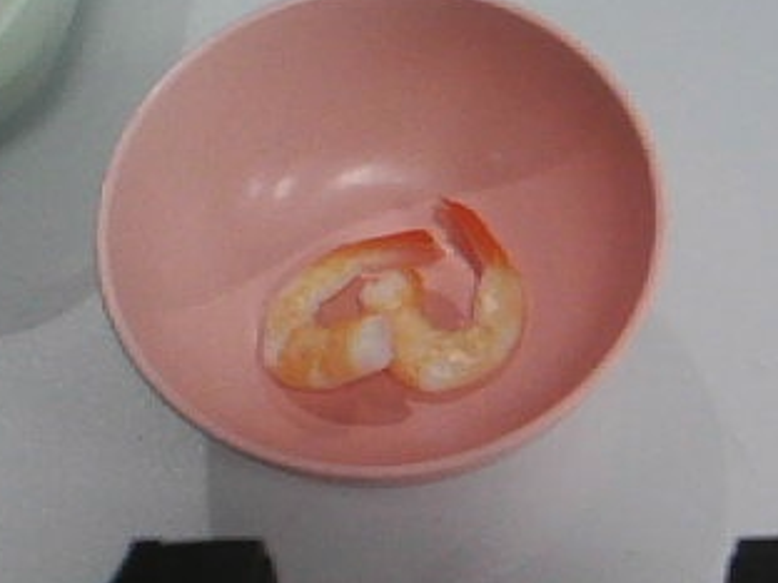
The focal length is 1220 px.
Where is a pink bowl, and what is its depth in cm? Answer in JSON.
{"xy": [317, 128], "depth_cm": 33.9}
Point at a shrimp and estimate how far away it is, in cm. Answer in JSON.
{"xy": [312, 355], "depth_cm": 31.9}
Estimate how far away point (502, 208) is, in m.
0.34
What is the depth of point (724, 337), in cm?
34.1
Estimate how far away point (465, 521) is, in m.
0.32
